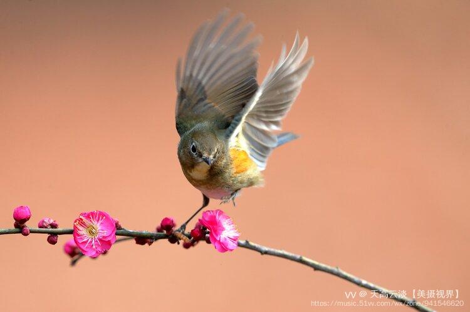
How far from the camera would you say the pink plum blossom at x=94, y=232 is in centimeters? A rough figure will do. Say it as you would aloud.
thirty-seven centimetres
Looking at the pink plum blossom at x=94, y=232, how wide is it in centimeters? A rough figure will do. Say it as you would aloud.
two centimetres
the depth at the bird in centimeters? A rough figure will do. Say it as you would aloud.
forty-seven centimetres
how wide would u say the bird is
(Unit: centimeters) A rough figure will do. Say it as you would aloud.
seven centimetres
